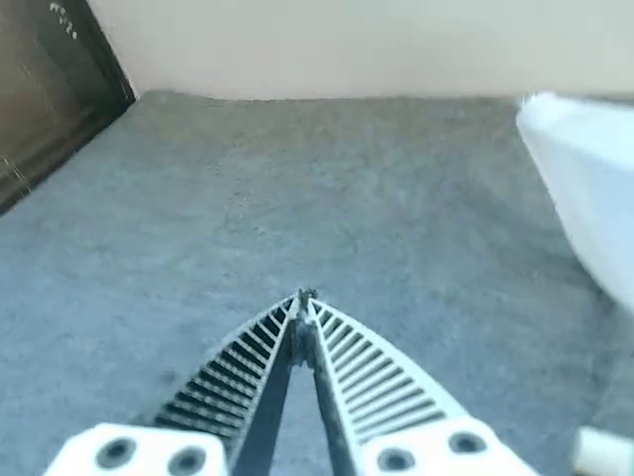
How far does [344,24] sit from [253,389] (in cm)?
47.1

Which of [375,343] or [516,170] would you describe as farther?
[516,170]

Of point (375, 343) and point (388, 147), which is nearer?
point (375, 343)

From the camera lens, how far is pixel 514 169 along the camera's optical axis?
15.73 inches

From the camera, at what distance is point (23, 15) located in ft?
1.769

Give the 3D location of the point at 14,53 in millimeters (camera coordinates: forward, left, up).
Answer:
(535, 366, 218)

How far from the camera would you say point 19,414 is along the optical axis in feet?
0.924

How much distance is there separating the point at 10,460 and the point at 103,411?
0.056 metres

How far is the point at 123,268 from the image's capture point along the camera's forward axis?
0.376 m

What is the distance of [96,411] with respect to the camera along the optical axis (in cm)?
27.7

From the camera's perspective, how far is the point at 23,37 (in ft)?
1.784

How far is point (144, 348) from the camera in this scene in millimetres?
309

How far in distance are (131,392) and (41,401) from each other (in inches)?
2.36

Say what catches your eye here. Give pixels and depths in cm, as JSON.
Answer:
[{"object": "dark panel", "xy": [49, 89], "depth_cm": 58.5}]

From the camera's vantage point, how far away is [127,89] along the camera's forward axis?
65.7cm

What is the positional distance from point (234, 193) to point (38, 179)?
274 mm

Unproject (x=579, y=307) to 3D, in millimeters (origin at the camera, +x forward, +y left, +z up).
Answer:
(288, -167, -47)

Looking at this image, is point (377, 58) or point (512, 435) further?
point (377, 58)
